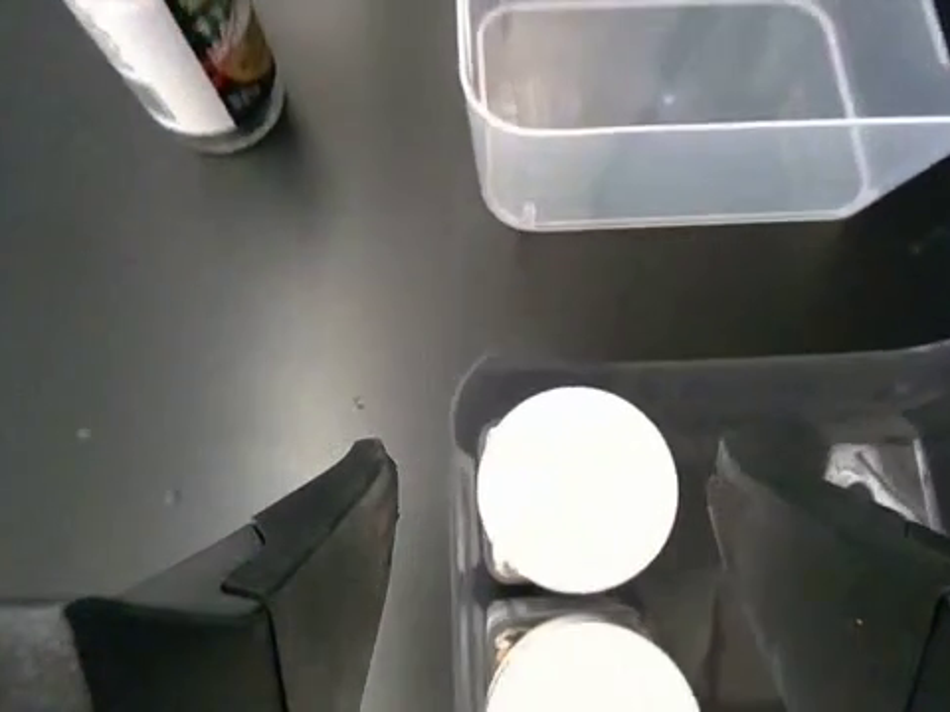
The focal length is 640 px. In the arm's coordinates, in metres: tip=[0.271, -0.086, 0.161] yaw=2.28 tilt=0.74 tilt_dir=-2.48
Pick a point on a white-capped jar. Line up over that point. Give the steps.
White-capped jar: at (576, 487)
Spot straight below the gripper: (533, 509)
Gap right in the picture: about 0.010 m
Gap up in the picture: about 0.004 m
Picture right, in the arm's axes = (cos(yaw), sin(yaw)) = (cos(2.28), sin(2.28)) = (-0.651, 0.759)
Picture up, in the arm's axes = (-sin(yaw), cos(yaw)) = (-0.759, -0.651)
Move = gap right * picture right + gap up * picture up = 0.010 * (-0.651, 0.759) + 0.004 * (-0.759, -0.651) = (-0.010, 0.005) m
Target = tip + move = (0.271, -0.086) + (-0.010, 0.005) = (0.261, -0.081) m
Length of the move = sqrt((-0.010)^2 + 0.005^2) = 0.011 m
Lined up to begin with (within 0.02 m)? 0.011 < 0.02, so yes
